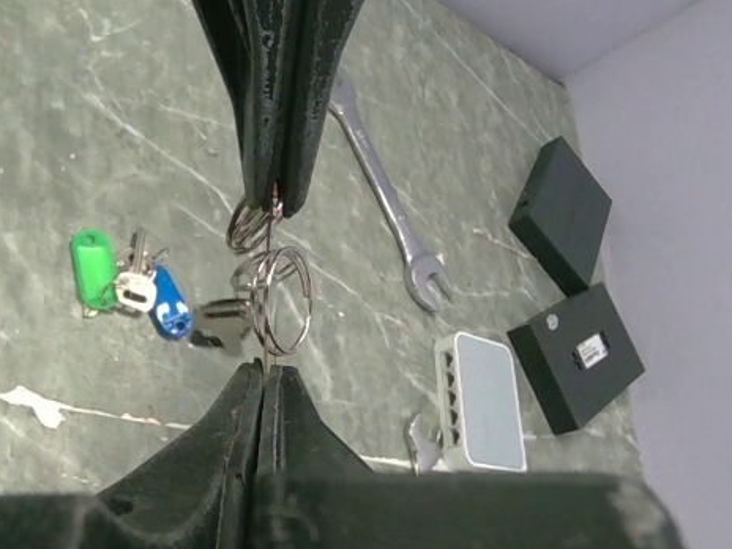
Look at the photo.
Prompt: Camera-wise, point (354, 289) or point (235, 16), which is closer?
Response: point (235, 16)

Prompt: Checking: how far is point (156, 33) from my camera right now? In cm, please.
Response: 47.1 centimetres

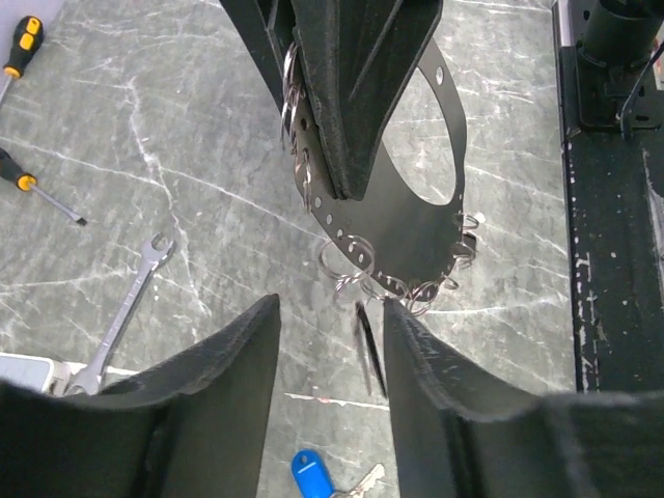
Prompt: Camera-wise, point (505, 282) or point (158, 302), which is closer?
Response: point (505, 282)

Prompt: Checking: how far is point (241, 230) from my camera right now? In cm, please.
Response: 44.0 centimetres

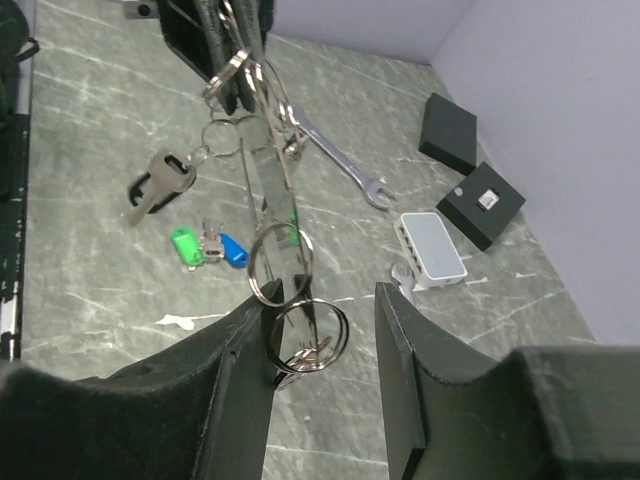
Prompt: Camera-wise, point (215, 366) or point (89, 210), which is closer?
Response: point (215, 366)

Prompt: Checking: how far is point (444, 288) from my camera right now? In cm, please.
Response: 56.8 centimetres

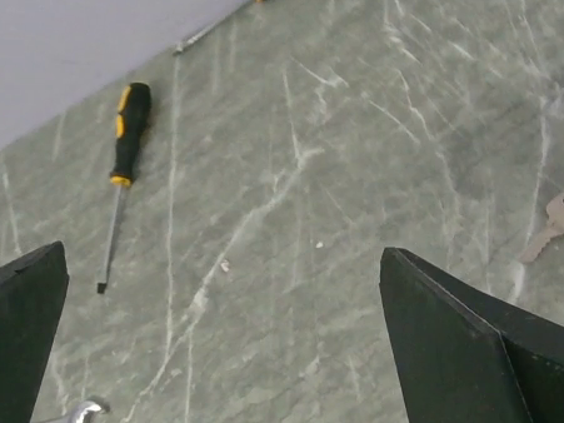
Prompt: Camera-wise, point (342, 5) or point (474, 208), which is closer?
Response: point (474, 208)

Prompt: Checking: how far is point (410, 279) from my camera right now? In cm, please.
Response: 12.2 centimetres

